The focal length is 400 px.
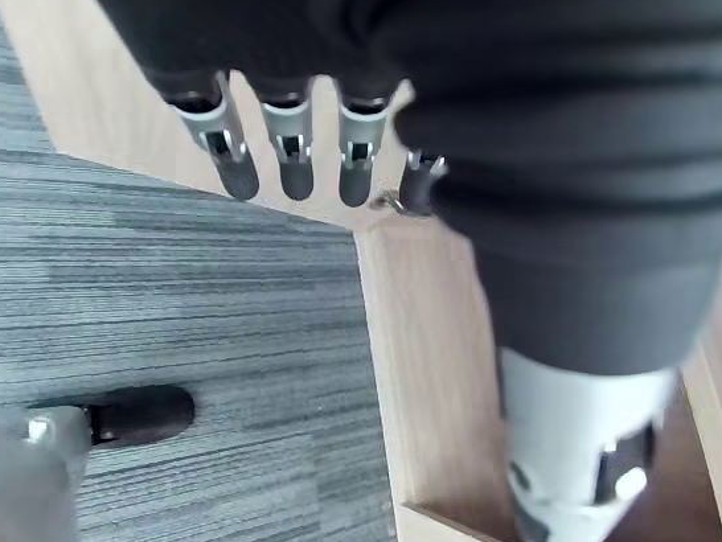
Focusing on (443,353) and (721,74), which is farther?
(443,353)

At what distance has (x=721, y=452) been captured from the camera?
0.262 meters

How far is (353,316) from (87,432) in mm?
380

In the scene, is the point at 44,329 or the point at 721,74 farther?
the point at 44,329

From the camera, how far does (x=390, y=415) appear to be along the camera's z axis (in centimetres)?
60.9

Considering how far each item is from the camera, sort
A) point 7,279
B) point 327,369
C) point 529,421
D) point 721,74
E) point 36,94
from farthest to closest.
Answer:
point 327,369
point 7,279
point 36,94
point 529,421
point 721,74

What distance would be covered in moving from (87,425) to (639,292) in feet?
1.781

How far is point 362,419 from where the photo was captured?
2.038ft

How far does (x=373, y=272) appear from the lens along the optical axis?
2.132 feet

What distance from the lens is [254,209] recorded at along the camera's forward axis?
2.061 ft

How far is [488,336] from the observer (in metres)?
0.680

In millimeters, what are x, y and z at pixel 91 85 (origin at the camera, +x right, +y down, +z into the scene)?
(-241, -166, 354)

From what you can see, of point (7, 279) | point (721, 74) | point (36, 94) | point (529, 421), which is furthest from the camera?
point (7, 279)

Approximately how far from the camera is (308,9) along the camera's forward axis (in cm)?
5.2

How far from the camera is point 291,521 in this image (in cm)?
54.0

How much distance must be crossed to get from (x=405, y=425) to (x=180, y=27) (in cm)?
58.4

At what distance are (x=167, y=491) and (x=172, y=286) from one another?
25.8 cm

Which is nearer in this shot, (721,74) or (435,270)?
(721,74)

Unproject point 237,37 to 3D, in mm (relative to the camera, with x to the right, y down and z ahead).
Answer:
(-19, -36, 61)

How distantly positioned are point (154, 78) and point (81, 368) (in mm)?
509

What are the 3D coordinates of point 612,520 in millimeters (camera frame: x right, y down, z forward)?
(37, 37, 60)

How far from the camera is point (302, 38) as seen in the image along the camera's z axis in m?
0.059

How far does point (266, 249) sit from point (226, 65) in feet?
1.858
